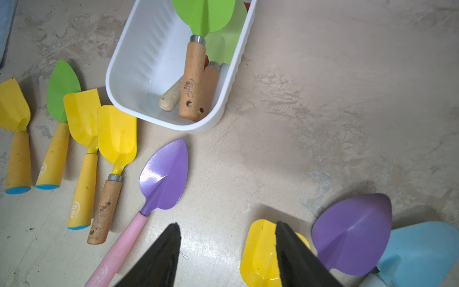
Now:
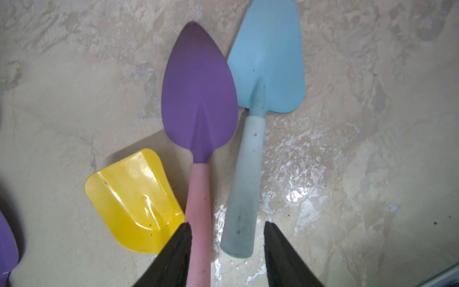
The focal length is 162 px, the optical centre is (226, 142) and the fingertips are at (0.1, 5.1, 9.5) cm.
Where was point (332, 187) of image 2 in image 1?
out of view
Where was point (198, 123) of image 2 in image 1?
[337, 242]
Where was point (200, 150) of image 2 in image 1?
[328, 263]
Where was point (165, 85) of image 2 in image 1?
[336, 206]
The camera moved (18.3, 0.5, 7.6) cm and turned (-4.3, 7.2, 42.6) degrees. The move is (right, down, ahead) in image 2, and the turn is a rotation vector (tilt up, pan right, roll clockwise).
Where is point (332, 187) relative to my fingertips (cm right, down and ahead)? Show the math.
Same point in image 1: out of view, so can't triangulate
Estimated depth: about 14.6 cm
Right of the camera: about 9.6 cm
Down from the camera: about 3.8 cm
From the fingertips = (right, down, depth) - fingertips = (9.6, 3.8, 14.6) - (0.1, 5.1, 9.5) = (9.5, -1.3, 5.1) cm
Between the fingers? no
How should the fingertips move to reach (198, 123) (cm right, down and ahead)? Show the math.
Same point in image 1: (337, 242)
Lens distortion: small
With the camera's turn undone = (337, 242) rotated by (4.3, -7.2, -42.6) degrees = (338, 137)
Disparity in x = 338 - 198 = 140 px
Pixels from centre = 338 - 226 = 112 px
Depth = (focal length * move right - pixels from centre * move ahead) / disparity = (162 * 18.3 - 112 * 7.6) / 140 = (2964.6 - 851.2) / 140 = 2113.4 / 140 = 15.1 cm
Right of the camera = (x - centre x) * depth / focal length = (198 - 226) * 15.1 / 162 = -2.6 cm
Down from the camera = (y - centre y) * depth / focal length = (123 - 142) * 15.1 / 162 = -1.8 cm
From the fingertips = (right, down, depth) - fingertips = (-2.6, -1.8, 15.1) - (0.1, 5.1, 9.5) = (-2.7, -6.9, 5.6) cm
Between the fingers? no
